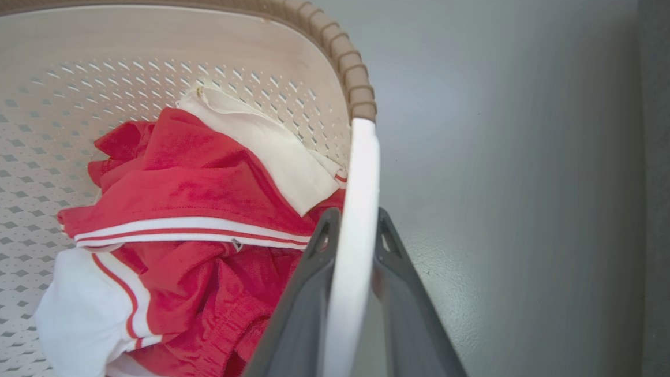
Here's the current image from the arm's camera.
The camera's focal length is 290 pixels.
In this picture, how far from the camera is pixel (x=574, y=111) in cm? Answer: 21.0 cm
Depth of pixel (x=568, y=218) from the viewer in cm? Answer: 19.1 cm
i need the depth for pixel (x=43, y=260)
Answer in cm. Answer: 20.7 cm
